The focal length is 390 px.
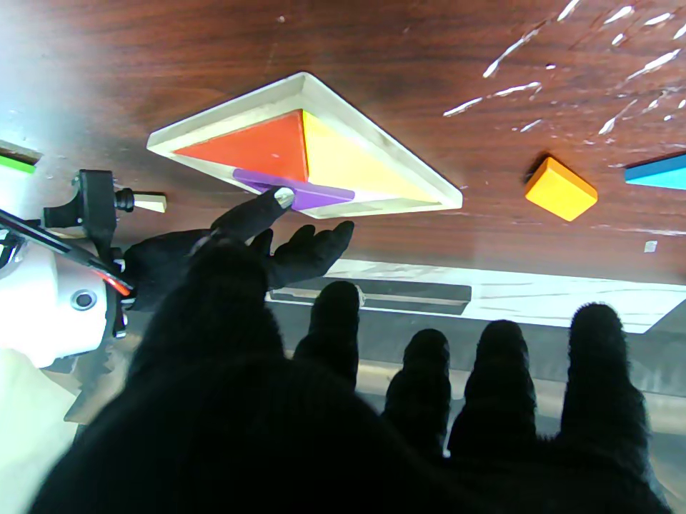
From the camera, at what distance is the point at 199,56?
0.183 meters

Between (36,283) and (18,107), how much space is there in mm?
117

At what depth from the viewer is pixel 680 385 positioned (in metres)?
0.488

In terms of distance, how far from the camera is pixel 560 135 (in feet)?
0.633

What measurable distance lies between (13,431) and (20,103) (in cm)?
76.8

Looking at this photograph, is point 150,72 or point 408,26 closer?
point 408,26

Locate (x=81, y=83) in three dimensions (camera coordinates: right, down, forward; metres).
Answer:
(-0.140, -0.093, 0.224)

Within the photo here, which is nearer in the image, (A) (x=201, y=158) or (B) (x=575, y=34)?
(B) (x=575, y=34)

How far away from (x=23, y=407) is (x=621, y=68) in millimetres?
1008

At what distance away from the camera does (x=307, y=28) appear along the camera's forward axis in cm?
15.4

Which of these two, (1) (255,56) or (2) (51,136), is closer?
(1) (255,56)

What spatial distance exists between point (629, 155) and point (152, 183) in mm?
377

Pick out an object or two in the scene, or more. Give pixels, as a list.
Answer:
- purple triangle (316, 194)

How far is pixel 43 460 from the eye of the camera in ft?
2.456

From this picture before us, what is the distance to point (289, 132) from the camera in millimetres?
210

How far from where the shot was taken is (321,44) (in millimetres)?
162

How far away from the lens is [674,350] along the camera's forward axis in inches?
19.67

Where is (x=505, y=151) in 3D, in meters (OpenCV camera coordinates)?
(0.095, -0.061, 0.217)
